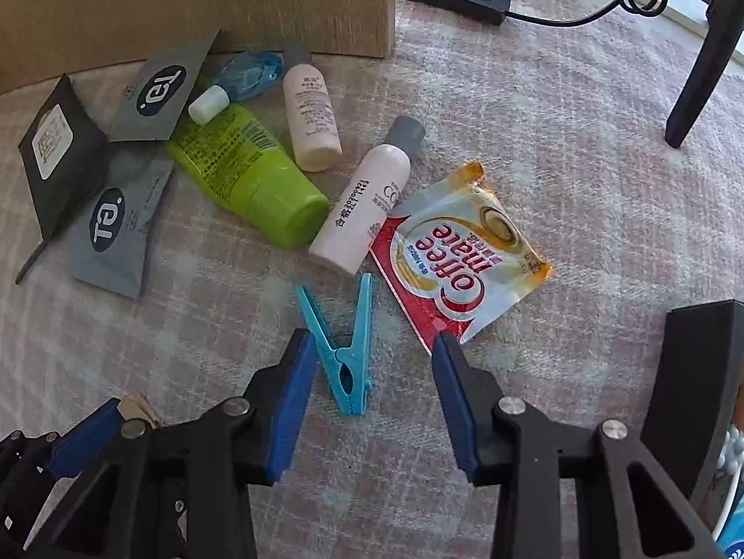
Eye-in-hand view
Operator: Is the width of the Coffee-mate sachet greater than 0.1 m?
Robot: no
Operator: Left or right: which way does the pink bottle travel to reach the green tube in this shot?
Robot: left
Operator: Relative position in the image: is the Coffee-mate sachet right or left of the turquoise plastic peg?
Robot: right
